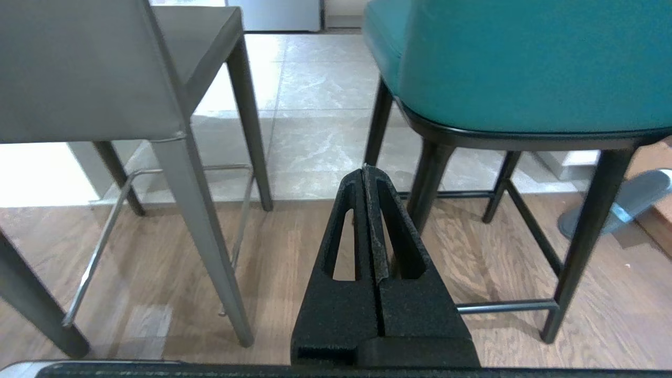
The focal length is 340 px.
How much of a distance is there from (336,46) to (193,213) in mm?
2029

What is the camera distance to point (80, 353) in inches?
28.54

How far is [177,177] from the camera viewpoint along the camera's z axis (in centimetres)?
44.2

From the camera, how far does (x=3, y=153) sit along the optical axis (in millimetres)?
1254

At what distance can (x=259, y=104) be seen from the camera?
5.327ft

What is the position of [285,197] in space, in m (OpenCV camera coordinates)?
(-0.177, 0.023, 1.135)

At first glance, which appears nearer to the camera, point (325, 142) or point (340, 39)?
point (325, 142)

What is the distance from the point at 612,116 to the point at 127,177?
1.069 m

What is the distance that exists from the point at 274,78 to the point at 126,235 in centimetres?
116.4

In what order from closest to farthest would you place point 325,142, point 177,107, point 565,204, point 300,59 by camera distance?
point 177,107
point 565,204
point 325,142
point 300,59

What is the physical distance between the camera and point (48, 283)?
2.854 feet

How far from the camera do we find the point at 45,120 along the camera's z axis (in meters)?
0.371

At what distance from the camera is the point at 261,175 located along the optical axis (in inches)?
38.46

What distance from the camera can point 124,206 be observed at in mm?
1076

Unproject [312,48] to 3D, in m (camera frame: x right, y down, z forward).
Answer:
(-0.173, -0.930, 2.206)

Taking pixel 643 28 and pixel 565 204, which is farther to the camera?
pixel 565 204

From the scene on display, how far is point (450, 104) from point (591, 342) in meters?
0.772

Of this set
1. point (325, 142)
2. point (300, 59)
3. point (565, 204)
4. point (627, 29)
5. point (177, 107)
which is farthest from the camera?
point (300, 59)

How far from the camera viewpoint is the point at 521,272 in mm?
927

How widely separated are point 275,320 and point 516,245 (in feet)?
2.349

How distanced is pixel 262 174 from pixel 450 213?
0.600 m

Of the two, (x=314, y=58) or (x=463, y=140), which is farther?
(x=314, y=58)

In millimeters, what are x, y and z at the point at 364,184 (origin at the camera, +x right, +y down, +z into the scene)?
(9, -2, 114)
